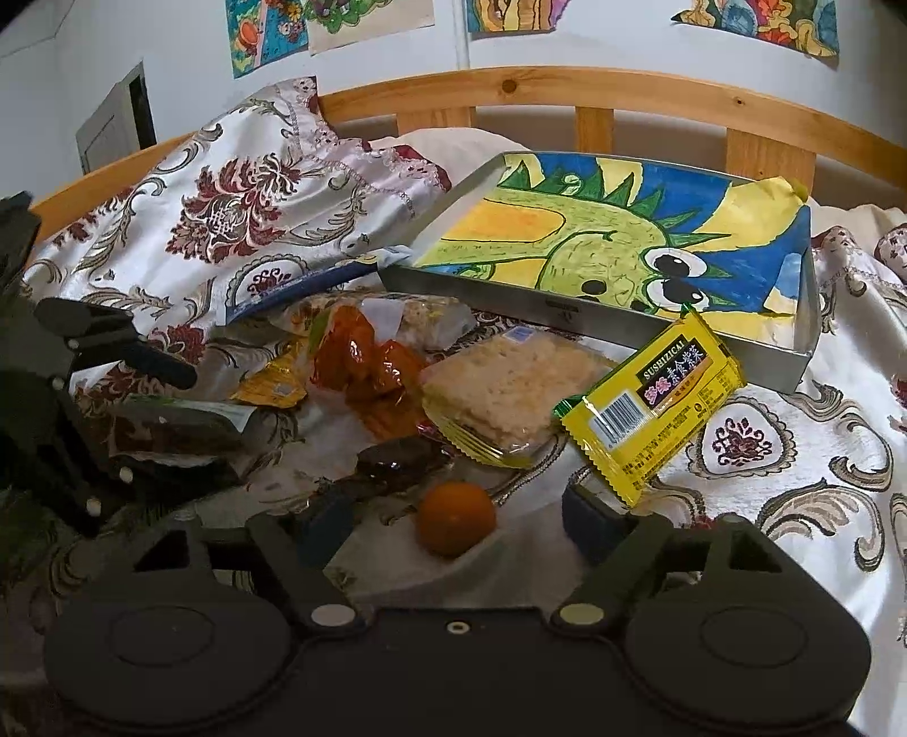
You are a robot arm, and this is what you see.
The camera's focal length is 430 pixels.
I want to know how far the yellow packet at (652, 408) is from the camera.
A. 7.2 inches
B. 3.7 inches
A. 7.2 inches

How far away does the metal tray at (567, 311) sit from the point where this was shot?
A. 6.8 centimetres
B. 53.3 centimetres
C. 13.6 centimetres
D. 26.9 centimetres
D. 26.9 centimetres

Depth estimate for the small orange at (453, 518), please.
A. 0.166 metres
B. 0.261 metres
A. 0.166 metres

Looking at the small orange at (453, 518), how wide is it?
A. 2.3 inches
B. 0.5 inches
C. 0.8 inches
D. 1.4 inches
D. 1.4 inches

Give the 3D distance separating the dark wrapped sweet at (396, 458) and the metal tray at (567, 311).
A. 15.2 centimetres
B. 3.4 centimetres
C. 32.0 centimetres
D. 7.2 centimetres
A. 15.2 centimetres

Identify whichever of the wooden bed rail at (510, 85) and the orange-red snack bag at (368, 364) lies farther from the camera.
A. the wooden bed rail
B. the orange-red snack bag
A. the wooden bed rail

